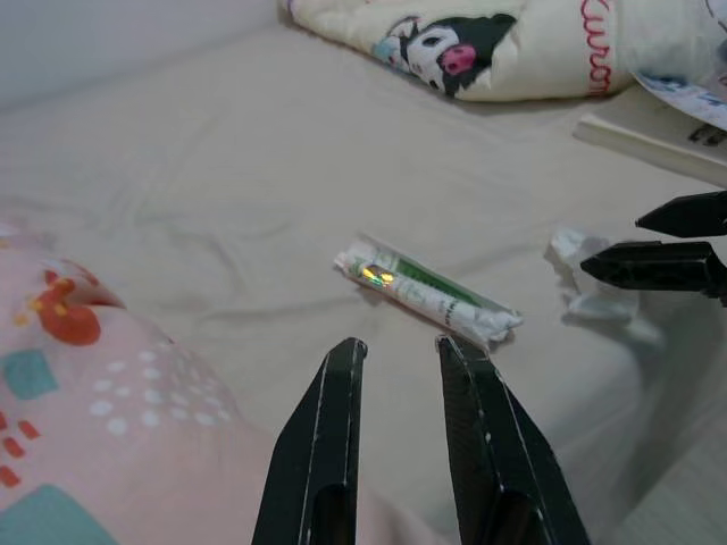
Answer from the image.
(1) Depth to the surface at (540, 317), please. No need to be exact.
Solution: Approx. 320 mm.
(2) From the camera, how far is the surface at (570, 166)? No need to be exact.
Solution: Approx. 446 mm.
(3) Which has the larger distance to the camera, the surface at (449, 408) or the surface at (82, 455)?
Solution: The surface at (82, 455).
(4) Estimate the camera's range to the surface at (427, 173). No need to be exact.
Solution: Approx. 470 mm.
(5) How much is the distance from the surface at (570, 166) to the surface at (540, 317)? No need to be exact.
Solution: Approx. 199 mm.
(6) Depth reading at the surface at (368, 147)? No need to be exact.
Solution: Approx. 523 mm.
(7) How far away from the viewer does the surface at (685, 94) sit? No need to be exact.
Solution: Approx. 472 mm.
